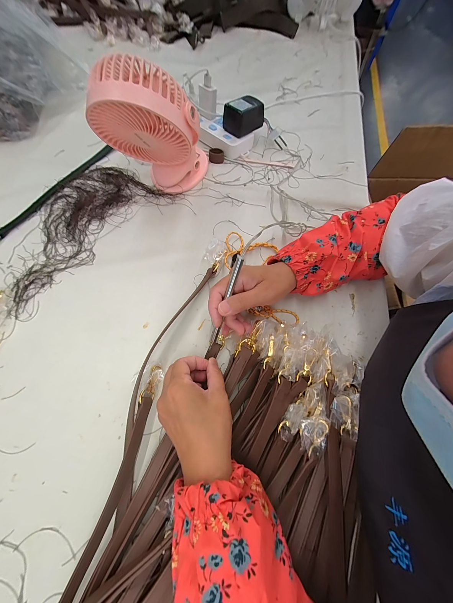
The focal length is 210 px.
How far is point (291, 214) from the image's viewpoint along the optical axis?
16.13 inches

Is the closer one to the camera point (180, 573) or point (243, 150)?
point (180, 573)

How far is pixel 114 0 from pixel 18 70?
47.6 cm

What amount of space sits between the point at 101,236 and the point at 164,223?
11.2cm

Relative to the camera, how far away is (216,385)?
0.251 metres

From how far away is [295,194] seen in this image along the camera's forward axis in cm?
40.4

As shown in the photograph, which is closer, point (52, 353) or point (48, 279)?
point (52, 353)

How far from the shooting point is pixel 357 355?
0.306m

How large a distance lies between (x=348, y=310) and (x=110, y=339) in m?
0.364

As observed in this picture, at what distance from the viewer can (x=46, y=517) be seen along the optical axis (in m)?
0.243

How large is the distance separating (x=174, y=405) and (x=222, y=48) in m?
0.880

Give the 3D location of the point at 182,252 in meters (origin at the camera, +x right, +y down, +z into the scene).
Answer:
(-0.076, -0.085, 0.372)

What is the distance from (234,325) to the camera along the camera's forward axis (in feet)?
0.927

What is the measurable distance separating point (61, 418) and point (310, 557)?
329mm

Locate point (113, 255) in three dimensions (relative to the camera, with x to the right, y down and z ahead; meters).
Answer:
(-0.194, -0.078, 0.367)

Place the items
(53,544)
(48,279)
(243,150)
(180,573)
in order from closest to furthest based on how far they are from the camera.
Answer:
(180,573)
(53,544)
(48,279)
(243,150)

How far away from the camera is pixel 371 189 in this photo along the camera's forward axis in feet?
1.924

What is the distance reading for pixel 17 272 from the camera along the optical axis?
0.349 meters

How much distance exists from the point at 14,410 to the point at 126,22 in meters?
0.989

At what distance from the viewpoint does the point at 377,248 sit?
30.3 centimetres

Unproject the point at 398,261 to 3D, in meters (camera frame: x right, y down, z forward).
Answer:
(0.222, -0.052, 0.278)

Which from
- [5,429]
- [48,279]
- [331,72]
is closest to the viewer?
[5,429]

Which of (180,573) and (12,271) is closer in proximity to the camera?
(180,573)
